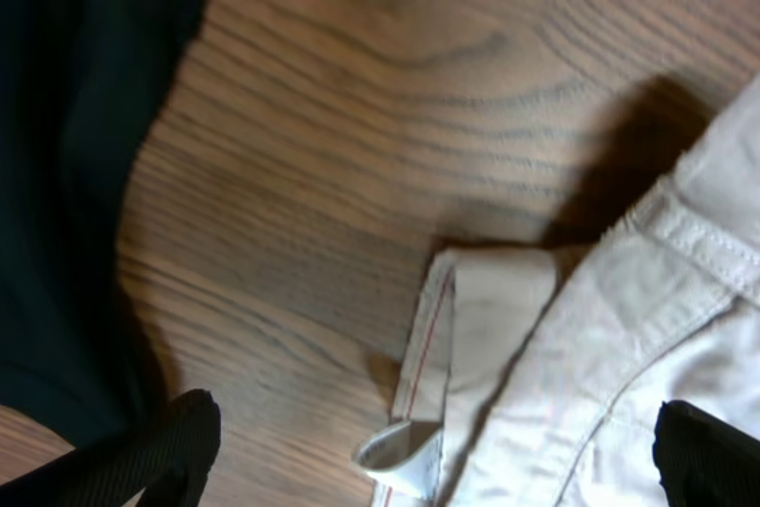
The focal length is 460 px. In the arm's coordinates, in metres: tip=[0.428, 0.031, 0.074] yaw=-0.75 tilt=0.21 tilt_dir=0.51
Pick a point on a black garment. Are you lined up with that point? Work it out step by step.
Black garment: at (83, 54)
Where the gripper would land: (425, 289)
Gap right in the image ≈ -0.098 m
Gap up in the image ≈ 0.078 m
Image right, in the arm's axes = (cos(yaw), sin(yaw)) = (cos(-0.75), sin(-0.75)) = (0.732, -0.682)
Image up, in the arm's axes = (-sin(yaw), cos(yaw)) = (0.682, 0.732)
Move = gap right * image right + gap up * image up = -0.098 * (0.732, -0.682) + 0.078 * (0.682, 0.732) = (-0.019, 0.124) m
Goal = tip + move = (0.428, 0.031) + (-0.019, 0.124) = (0.409, 0.155) m
Length of the move = sqrt((-0.019)^2 + 0.124^2) = 0.125 m
Lined up (within 0.02 m)? 0.125 >= 0.02, so no
